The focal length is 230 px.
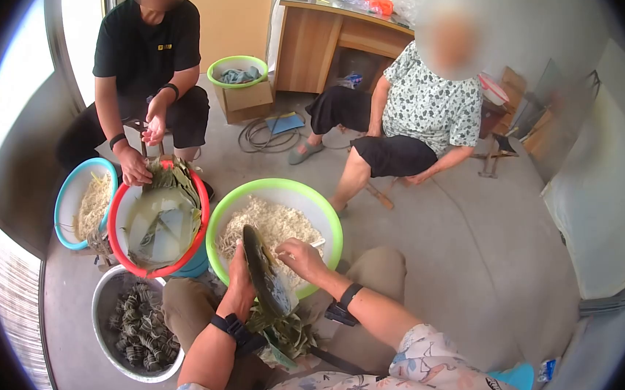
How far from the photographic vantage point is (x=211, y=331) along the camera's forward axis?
31.8 centimetres

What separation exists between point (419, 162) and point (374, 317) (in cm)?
67.9

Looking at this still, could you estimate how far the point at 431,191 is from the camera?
134.8cm

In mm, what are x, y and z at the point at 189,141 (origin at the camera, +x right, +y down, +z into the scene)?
(-498, -215, 794)

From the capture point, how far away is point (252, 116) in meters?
1.288

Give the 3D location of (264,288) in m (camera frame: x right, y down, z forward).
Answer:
(-0.096, 0.185, 0.412)

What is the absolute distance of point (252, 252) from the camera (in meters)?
0.451

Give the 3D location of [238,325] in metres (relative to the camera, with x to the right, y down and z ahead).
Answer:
(-0.133, 0.233, 0.337)

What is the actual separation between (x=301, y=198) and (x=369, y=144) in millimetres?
289

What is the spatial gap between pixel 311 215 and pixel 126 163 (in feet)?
2.186

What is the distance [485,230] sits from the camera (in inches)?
47.04

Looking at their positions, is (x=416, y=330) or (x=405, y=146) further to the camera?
(x=405, y=146)

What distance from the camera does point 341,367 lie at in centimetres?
39.9

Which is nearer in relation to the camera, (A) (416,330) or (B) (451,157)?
(A) (416,330)

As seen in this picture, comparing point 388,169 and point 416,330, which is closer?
point 416,330

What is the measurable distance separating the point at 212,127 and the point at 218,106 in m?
0.180

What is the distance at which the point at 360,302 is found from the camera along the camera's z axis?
39.2 centimetres

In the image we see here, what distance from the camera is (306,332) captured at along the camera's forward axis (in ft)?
2.548

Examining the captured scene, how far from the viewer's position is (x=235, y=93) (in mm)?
1121

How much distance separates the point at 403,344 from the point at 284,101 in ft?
4.783

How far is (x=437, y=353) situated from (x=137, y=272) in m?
0.719
